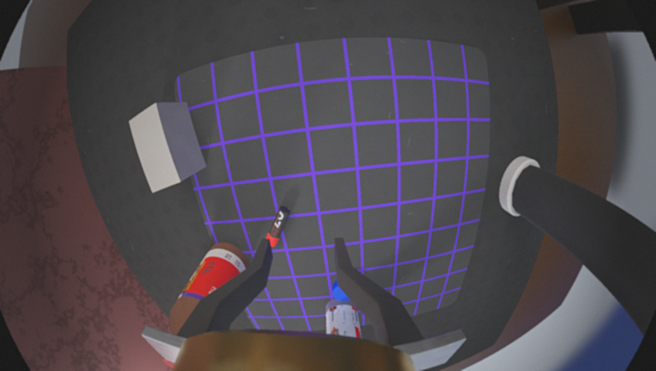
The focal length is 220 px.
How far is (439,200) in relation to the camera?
0.25 metres

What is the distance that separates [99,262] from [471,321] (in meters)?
0.90

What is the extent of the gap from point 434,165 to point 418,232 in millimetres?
89

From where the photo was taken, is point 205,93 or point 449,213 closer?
point 205,93

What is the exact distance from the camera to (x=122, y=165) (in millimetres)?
217

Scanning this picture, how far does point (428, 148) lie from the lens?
226 millimetres

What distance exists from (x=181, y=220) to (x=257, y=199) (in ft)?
0.41

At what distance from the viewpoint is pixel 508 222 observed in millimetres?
270

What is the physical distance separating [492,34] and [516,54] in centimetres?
5.2

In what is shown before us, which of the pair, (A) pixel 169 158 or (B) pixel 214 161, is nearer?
(A) pixel 169 158

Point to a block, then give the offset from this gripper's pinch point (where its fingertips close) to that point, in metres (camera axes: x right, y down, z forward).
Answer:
(166,144), offset (-0.133, -0.077, 0.029)

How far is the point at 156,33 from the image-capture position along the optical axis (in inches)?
6.45

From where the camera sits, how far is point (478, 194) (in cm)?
24.9

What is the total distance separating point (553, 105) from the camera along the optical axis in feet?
0.67

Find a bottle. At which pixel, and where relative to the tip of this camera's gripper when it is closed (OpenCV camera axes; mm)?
(342, 318), offset (35, 142, 127)

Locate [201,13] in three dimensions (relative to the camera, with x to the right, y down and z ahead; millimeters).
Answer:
(-145, -197, 164)

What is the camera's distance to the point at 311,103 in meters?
0.21

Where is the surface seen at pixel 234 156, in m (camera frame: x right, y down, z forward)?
(-0.103, -0.032, 0.222)

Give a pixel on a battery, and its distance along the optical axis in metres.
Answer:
(278, 225), 0.236 metres
